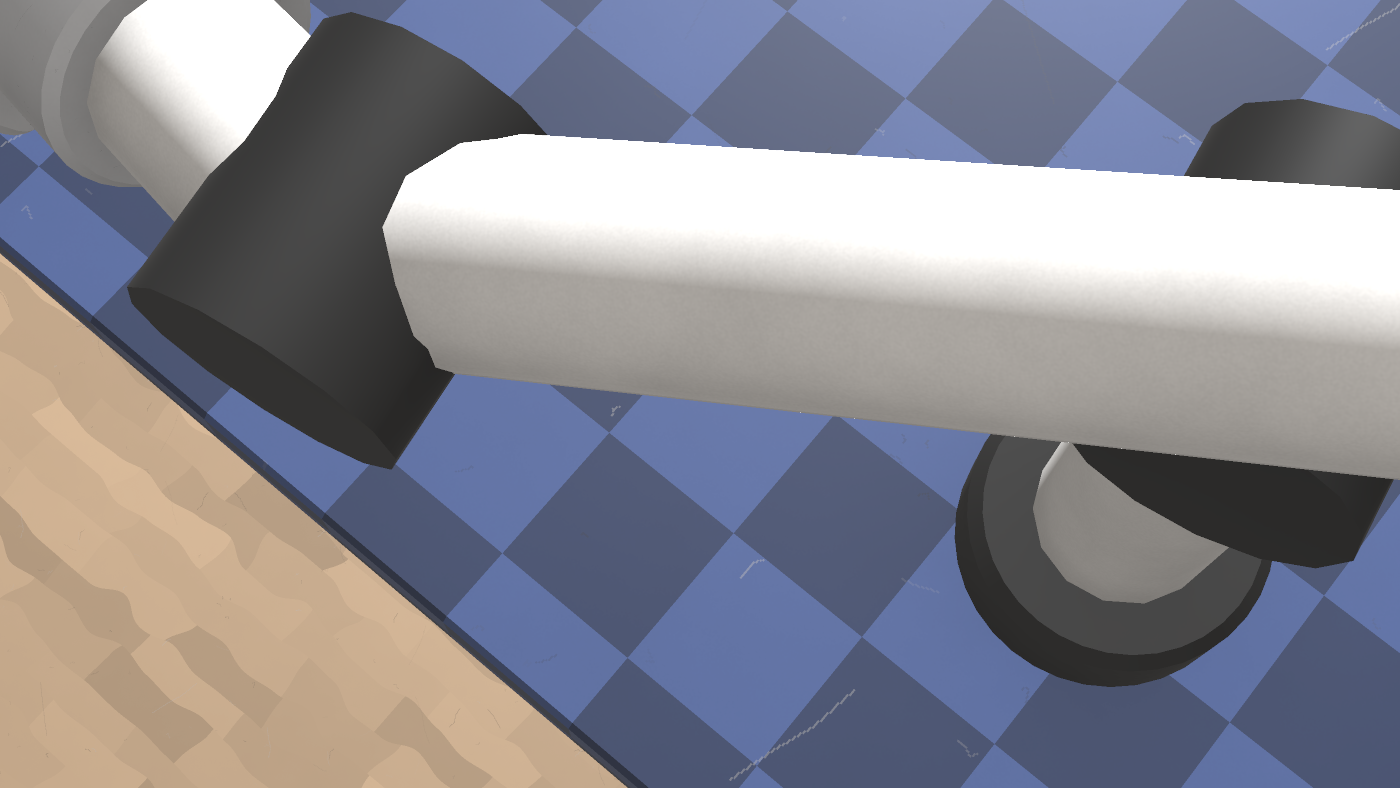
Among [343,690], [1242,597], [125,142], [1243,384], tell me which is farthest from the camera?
[343,690]

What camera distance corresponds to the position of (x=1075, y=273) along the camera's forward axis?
1.171 ft

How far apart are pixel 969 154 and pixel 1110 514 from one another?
0.598 feet

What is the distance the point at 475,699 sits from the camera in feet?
4.719

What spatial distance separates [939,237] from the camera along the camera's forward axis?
1.205 feet

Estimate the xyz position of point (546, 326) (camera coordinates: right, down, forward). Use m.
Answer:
(-0.031, -0.014, 0.397)

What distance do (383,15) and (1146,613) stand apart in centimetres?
31.8

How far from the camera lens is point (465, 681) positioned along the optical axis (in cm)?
144.2

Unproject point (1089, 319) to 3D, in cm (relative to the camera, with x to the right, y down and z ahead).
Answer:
(7.1, -1.4, 35.6)

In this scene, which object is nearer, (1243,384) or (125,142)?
(1243,384)

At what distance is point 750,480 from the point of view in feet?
2.002

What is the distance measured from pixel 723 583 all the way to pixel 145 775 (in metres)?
0.941

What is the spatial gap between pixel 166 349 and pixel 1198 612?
328 millimetres

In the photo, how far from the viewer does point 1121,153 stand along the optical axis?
2.121 feet

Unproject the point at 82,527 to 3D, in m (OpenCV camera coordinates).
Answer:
(-0.467, 0.101, 1.475)

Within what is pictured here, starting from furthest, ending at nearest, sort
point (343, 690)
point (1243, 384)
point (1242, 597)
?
point (343, 690), point (1242, 597), point (1243, 384)

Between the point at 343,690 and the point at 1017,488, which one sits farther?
the point at 343,690

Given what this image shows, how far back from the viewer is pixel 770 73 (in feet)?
2.146

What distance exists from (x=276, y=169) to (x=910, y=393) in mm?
141

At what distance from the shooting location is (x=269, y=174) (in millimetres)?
408

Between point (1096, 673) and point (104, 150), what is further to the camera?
point (1096, 673)

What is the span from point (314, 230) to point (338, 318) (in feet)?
0.062

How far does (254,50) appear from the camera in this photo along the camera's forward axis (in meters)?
0.436
